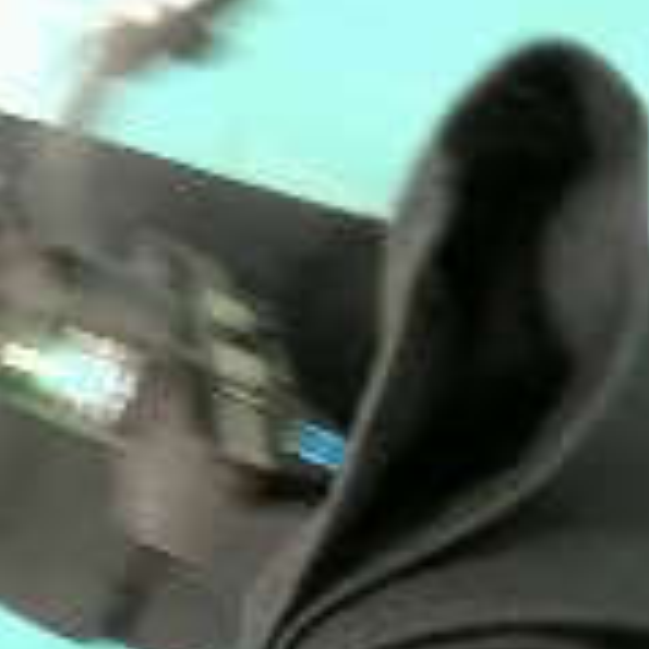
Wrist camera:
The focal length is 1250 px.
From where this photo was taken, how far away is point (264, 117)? 0.515 m
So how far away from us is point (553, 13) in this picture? 0.472 m
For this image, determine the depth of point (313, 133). 0.504 m
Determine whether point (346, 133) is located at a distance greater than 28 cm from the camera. yes
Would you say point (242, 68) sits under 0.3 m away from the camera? no
